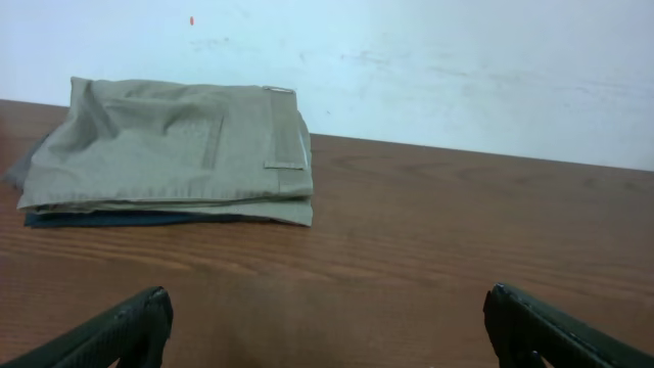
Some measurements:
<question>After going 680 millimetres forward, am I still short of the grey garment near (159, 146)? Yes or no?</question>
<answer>no</answer>
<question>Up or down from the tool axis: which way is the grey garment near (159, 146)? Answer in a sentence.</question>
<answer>In the gripper's own frame, pointing straight at the grey garment near (159, 146) requires the gripper to move down.</answer>
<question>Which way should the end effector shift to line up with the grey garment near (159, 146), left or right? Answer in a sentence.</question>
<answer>Relative to my fingers, the grey garment near (159, 146) is on my left.</answer>
